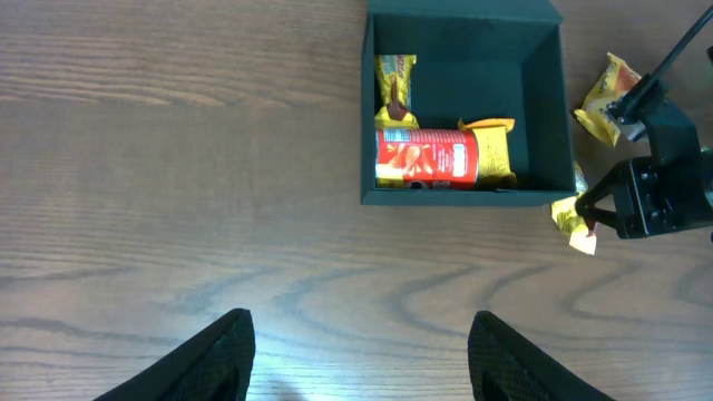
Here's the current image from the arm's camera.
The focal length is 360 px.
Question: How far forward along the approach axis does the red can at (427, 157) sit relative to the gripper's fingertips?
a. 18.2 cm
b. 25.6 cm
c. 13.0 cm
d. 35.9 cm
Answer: b. 25.6 cm

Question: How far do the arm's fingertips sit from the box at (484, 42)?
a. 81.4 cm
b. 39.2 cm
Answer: b. 39.2 cm

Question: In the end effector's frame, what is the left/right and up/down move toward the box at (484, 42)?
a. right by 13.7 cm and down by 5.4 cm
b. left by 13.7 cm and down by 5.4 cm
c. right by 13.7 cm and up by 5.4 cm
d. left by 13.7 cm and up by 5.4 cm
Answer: c. right by 13.7 cm and up by 5.4 cm

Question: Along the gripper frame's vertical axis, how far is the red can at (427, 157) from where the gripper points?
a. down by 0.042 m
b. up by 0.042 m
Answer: a. down by 0.042 m

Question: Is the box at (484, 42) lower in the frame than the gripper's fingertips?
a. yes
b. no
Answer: b. no

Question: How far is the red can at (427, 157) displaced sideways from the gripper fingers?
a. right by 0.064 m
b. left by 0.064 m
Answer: a. right by 0.064 m

